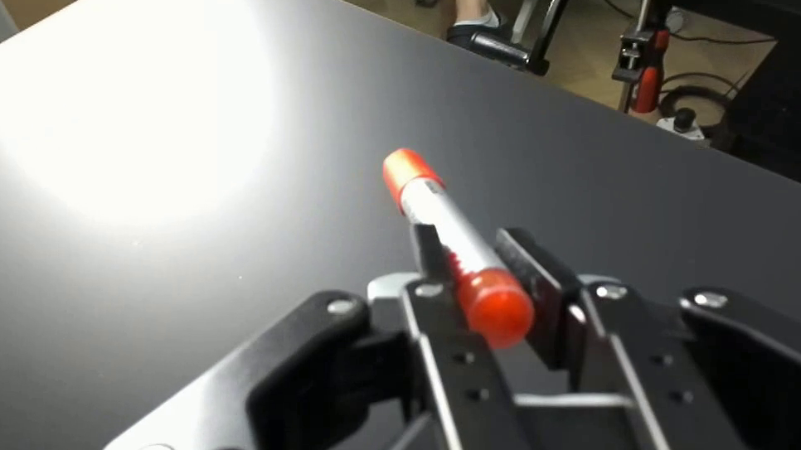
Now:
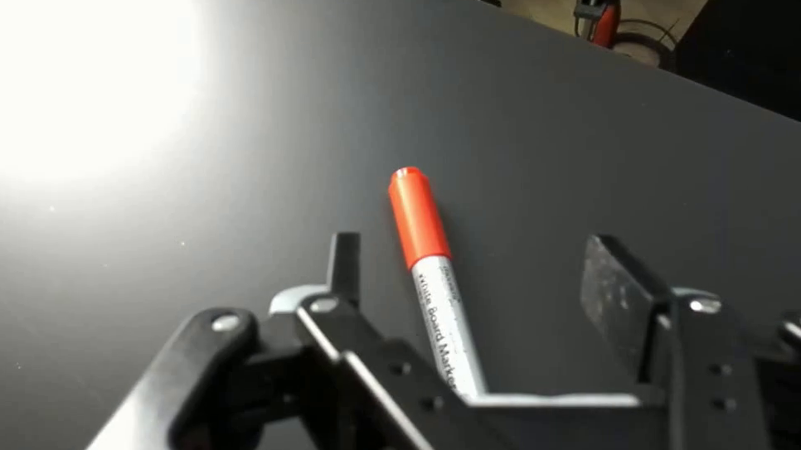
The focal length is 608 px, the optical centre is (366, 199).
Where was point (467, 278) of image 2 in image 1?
hidden
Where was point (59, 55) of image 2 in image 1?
[151, 113]
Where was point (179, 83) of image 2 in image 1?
[248, 139]
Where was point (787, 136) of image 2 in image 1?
[796, 200]
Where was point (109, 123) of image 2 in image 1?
[189, 172]
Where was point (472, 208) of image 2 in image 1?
hidden
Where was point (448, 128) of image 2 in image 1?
[478, 184]
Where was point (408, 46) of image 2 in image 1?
[447, 110]
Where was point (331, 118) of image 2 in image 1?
[375, 173]
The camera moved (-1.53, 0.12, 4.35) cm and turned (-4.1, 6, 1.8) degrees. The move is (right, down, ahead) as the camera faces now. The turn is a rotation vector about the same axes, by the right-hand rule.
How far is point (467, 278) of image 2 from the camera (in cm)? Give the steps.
Same point in image 1: hidden, so can't triangulate
Depth by eye ~ 26.5 cm
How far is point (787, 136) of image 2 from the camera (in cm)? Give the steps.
Same point in image 1: (796, 200)
Lens distortion: small
Without the rotation = (796, 200) rotated by (4.1, -6, -1.8) degrees = (707, 146)
Shift in x = 707 - 787 = -80 px
Pixels from centre = 707 - 366 = 341 px
Depth = (focal length * move right - pixels from centre * move ahead) / shift = (608 * (-1.53) - 341 * 4.35) / (-80) = (-930.24 - 1483.35) / (-80) = -2413.59 / (-80) = 30.2 cm
